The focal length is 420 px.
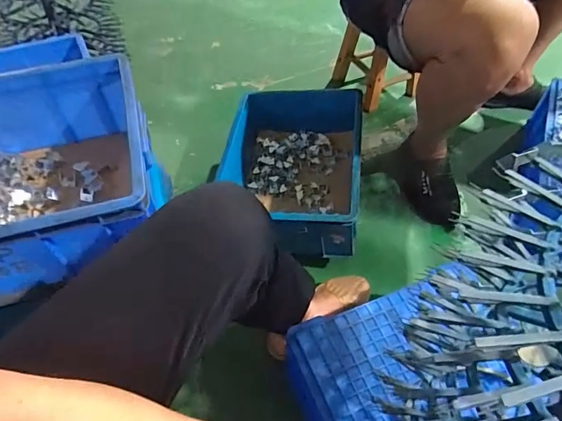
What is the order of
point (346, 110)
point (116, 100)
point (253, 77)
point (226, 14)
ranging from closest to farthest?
1. point (116, 100)
2. point (346, 110)
3. point (253, 77)
4. point (226, 14)

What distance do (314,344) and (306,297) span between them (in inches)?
2.96

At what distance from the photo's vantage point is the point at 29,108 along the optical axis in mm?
654

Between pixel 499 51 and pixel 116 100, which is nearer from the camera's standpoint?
pixel 499 51

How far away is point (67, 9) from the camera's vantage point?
111.3 centimetres

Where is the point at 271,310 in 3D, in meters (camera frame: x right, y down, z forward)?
(-0.014, 0.152, 0.628)

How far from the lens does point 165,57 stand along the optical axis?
1.42 metres

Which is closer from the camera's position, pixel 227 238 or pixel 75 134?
pixel 227 238

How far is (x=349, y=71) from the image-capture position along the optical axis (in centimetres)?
125.9

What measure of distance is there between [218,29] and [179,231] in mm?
1174

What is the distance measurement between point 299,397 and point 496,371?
0.49 metres

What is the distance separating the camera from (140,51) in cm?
141.3

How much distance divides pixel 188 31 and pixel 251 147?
2.095ft

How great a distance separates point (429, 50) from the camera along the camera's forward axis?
71.5 centimetres

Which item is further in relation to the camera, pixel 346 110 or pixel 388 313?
pixel 346 110

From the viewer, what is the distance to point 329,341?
645 mm

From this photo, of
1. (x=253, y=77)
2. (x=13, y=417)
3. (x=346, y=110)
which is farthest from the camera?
(x=253, y=77)

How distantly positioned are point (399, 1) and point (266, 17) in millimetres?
768

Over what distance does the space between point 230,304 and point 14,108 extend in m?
0.49

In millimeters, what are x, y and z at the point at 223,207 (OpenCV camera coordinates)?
(-59, -3, 431)

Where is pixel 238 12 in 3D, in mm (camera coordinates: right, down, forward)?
(-146, -676, 1423)

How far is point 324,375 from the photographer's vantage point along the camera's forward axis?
2.012ft

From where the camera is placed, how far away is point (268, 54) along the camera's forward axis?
1.34 m
